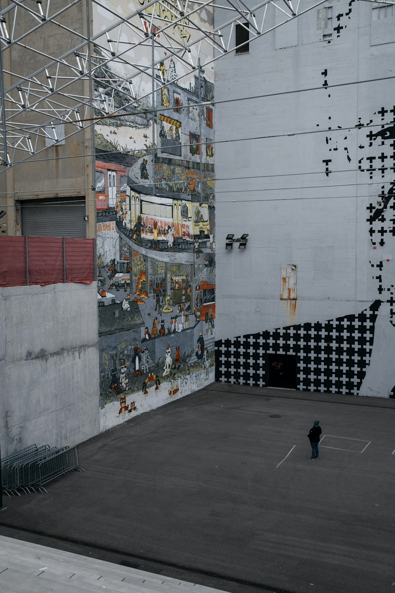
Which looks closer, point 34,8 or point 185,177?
point 34,8

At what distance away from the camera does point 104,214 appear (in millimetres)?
15789

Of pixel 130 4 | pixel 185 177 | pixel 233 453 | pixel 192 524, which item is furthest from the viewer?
pixel 185 177

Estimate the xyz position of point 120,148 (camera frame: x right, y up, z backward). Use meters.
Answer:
(-2.32, 4.45, -16.34)

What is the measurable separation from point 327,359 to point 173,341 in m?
5.68

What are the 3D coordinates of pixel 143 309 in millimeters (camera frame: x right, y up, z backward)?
(-1721, -425, -17516)

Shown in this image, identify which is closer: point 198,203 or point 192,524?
point 192,524

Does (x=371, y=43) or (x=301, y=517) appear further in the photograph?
(x=371, y=43)

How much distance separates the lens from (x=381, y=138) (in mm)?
18609

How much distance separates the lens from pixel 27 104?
47.7ft

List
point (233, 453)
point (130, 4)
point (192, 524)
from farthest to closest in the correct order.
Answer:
point (130, 4)
point (233, 453)
point (192, 524)

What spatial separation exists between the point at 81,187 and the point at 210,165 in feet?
22.6

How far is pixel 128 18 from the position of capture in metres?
11.9

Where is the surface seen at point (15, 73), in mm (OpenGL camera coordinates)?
(-5418, 6657, -16266)

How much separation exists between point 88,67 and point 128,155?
299 centimetres

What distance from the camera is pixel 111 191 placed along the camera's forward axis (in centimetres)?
1603

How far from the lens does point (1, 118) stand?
15.9 meters

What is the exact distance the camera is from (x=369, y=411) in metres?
17.8

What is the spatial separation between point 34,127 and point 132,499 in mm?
10046

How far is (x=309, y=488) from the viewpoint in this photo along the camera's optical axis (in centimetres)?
1158

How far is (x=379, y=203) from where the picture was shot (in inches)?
739

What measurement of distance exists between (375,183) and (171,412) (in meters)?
10.4

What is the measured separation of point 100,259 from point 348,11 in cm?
1229
